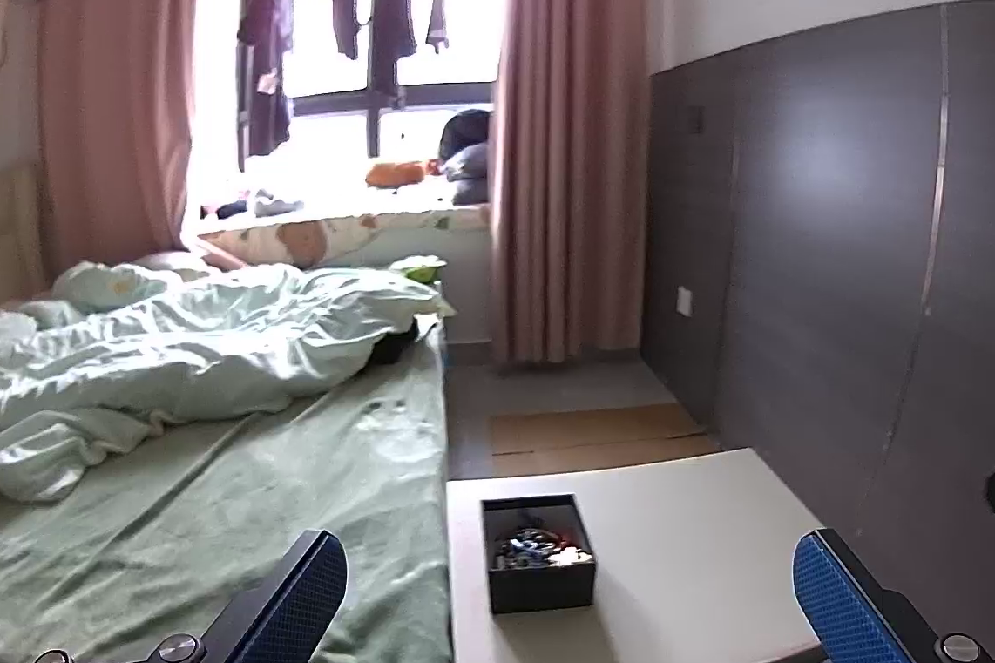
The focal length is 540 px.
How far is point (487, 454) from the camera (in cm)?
155.7
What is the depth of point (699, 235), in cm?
161.1
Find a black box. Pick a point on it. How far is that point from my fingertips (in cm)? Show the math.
Where the fingertips would meet: pixel (565, 515), depth ≈ 13.1 cm
Black box: pixel (516, 590), depth ≈ 46.1 cm
Forward = object depth - fingertip depth = 46.1 - 13.1 = 33.0 cm
Right of the fingertips ≈ -4.5 cm
Down from the fingertips ≈ 16.1 cm
Distance = sqrt(forward^2 + right^2 + down^2) = sqrt(33.0^2 + (-4.5)^2 + 16.1^2) = 37.0 cm
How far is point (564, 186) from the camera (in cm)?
181.0
